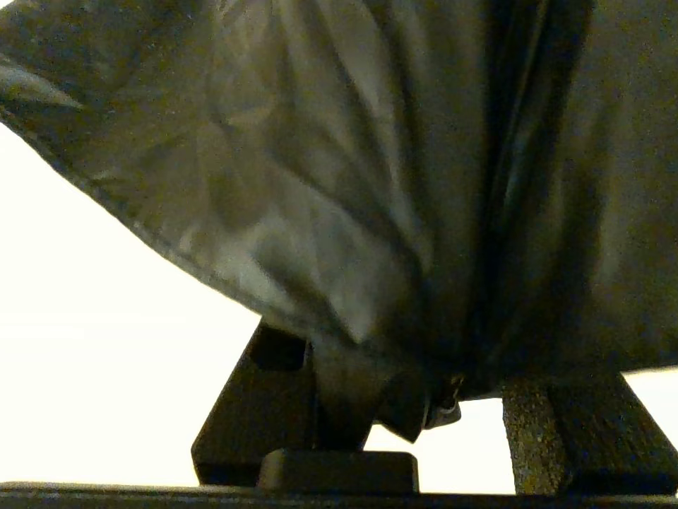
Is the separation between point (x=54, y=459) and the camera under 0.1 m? no
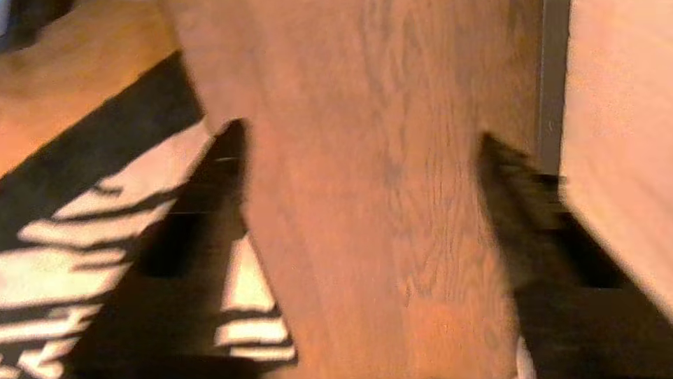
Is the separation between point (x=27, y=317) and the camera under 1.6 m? yes
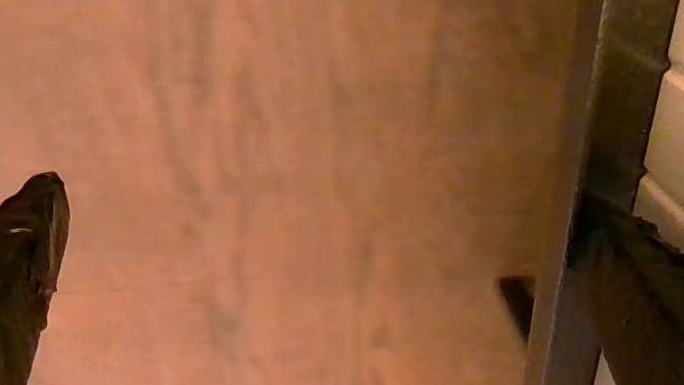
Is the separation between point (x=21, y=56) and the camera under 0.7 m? yes
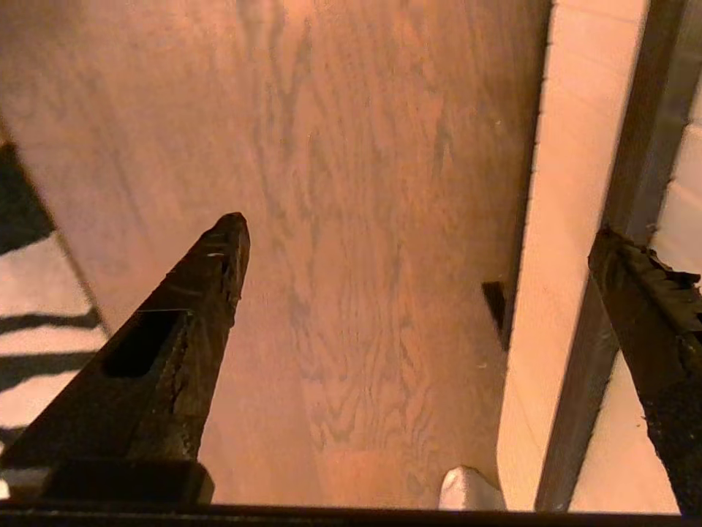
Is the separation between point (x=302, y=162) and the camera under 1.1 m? yes
